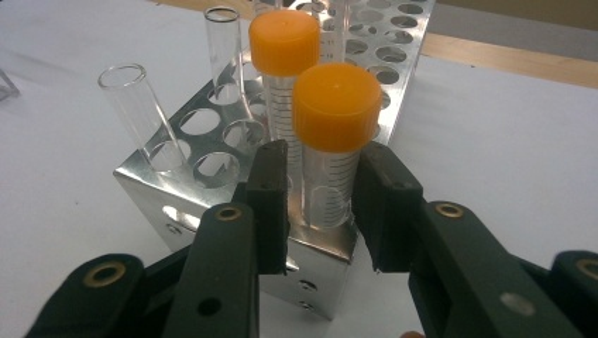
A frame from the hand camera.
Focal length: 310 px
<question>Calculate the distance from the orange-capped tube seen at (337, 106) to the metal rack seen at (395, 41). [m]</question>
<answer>~0.159 metres</answer>
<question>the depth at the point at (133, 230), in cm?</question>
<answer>Roughly 18.9 centimetres.</answer>
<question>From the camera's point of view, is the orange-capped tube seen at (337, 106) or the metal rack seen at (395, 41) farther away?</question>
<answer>The more distant is the metal rack.</answer>
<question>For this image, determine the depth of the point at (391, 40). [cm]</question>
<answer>Estimated at 19.4 centimetres.</answer>
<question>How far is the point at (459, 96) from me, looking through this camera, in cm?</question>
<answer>27.9 centimetres or so.</answer>
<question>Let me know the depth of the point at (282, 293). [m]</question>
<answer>0.152 metres.</answer>
